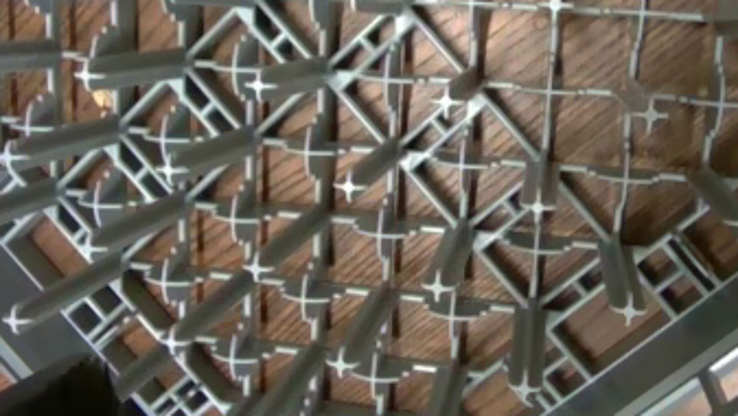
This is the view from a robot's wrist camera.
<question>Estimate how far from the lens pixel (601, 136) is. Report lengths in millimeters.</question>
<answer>331 millimeters</answer>
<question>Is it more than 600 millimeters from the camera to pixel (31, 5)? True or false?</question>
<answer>false</answer>
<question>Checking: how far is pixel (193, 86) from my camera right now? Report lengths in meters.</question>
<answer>0.372 meters</answer>
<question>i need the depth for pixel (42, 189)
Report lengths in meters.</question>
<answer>0.395 meters</answer>
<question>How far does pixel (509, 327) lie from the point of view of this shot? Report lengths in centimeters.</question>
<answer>36.4 centimeters</answer>
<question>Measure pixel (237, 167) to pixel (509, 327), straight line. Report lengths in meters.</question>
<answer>0.163 meters</answer>
